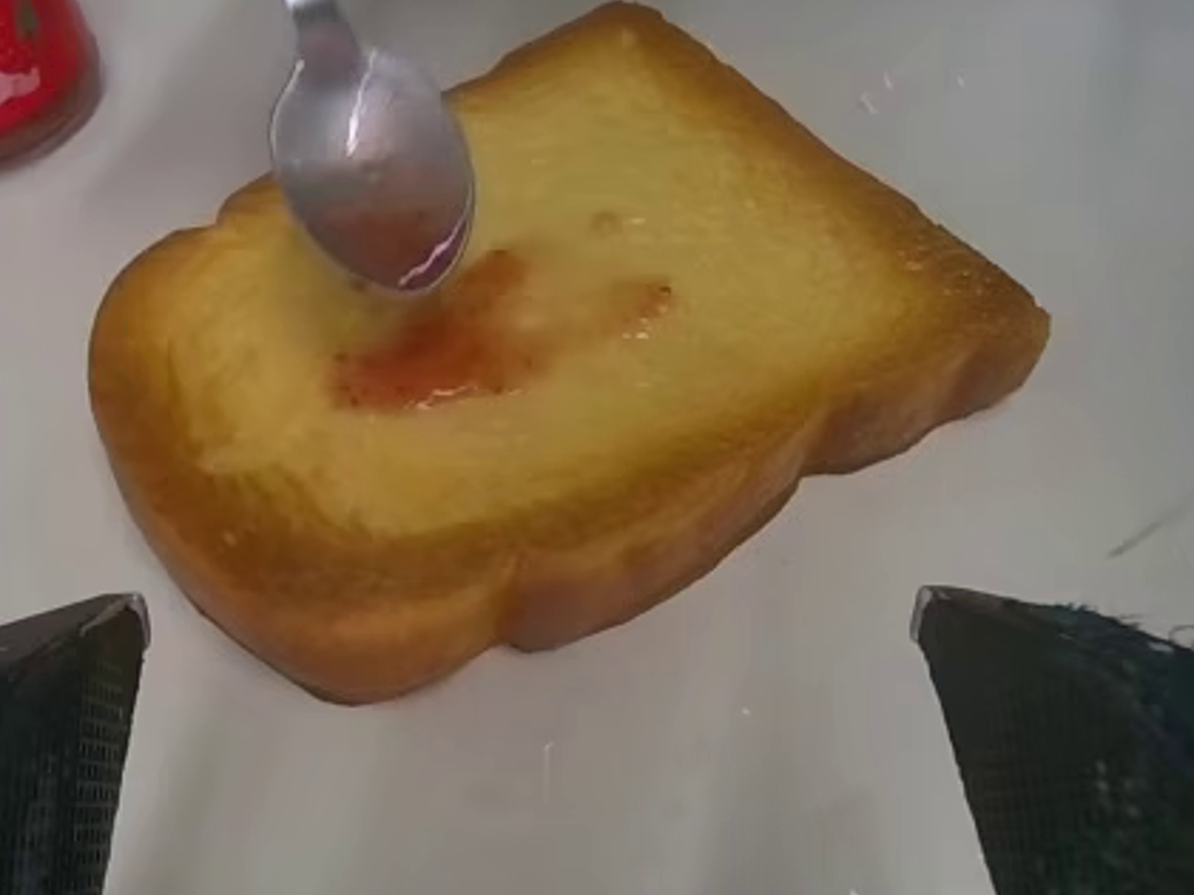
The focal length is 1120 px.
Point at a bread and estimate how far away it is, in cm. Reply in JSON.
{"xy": [697, 316], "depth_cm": 17.6}
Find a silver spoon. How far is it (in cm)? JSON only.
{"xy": [368, 146], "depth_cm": 15.3}
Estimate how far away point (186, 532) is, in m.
0.163
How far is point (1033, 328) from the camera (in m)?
0.172
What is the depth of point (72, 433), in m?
0.201
